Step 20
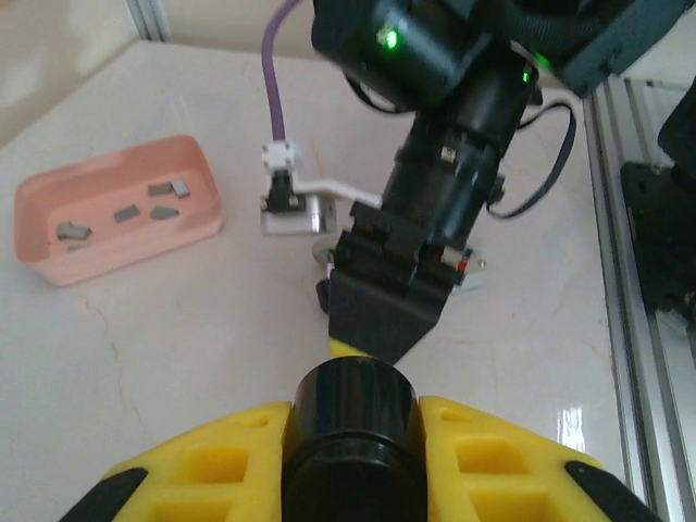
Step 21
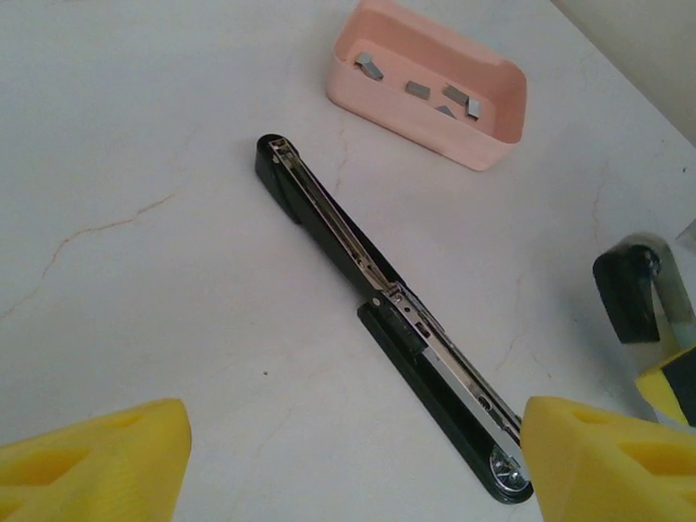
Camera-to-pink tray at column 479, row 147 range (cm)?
~36.6 cm
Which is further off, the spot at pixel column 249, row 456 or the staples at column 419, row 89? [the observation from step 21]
The staples at column 419, row 89
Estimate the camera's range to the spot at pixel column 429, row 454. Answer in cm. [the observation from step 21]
~25.6 cm
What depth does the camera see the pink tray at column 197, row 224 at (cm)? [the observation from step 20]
~40.7 cm
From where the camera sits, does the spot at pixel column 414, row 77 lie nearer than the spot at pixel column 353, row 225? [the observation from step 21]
Nope
